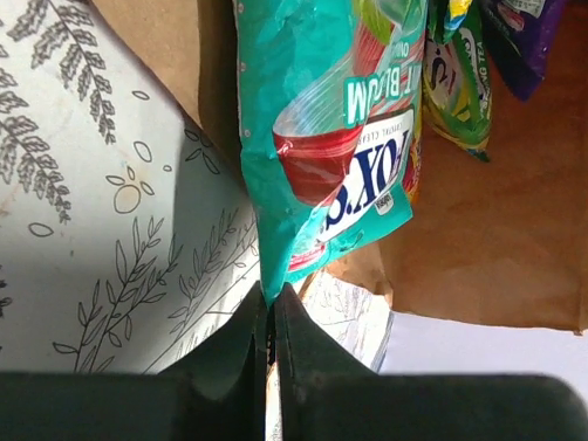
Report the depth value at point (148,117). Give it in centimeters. 9.9 cm
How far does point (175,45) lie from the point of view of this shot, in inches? 3.9 in
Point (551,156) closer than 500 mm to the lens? yes
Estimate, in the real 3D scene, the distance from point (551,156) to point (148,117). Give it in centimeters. 29.5 cm
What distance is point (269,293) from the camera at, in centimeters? 12.0 cm
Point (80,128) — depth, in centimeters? 8.2 cm
